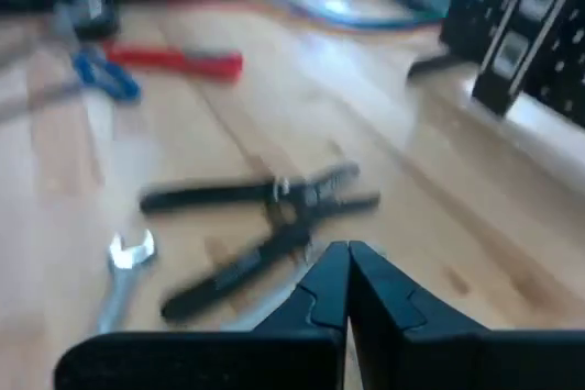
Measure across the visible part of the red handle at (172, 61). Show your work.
Real span ~ 13.8 cm
Opposite edges: (107, 58), (242, 66)
Span in pixels = sqrt((242 - 107)**2 + (66 - 58)**2) = 135 px
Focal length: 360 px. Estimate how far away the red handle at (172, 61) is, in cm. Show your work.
Distance = focal length * real span / span in pixels = 360 * 13.8 / 135 = 36.8 cm
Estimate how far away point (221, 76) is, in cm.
36.3
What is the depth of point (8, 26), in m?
0.399
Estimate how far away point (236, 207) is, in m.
0.249
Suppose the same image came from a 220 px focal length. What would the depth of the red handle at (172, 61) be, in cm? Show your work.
Distance = focal length * real span / span in pixels = 220 * 13.8 / 135 = 22.5 cm
